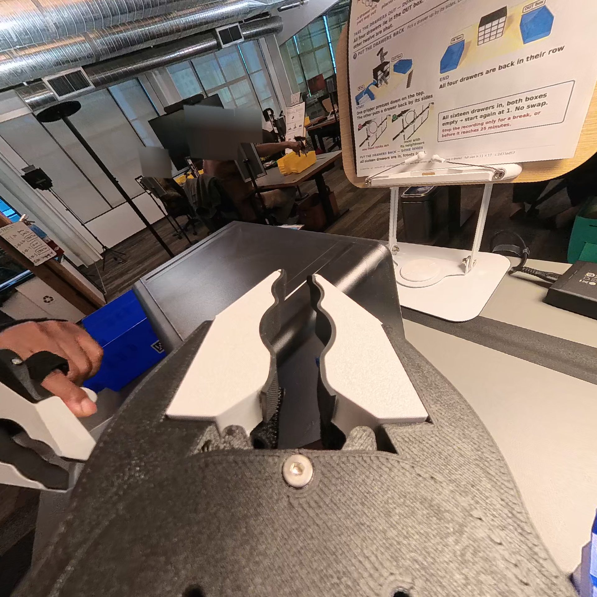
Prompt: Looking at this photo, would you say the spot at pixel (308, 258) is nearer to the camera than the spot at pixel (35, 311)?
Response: Yes

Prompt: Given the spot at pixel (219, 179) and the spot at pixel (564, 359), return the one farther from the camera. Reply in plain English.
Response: the spot at pixel (219, 179)

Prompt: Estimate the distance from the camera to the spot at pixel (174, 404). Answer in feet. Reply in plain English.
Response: 0.2 feet from the camera.

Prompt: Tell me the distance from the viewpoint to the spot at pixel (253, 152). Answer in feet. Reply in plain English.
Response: Around 6.6 feet.

